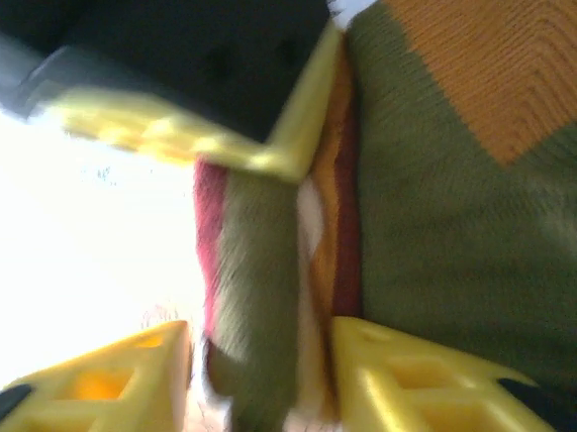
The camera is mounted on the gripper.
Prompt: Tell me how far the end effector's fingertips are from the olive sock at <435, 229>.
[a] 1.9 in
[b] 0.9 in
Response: a

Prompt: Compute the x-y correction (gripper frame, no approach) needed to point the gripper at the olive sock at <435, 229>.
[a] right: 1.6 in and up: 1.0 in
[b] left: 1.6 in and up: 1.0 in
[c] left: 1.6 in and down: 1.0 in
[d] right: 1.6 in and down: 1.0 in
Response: a

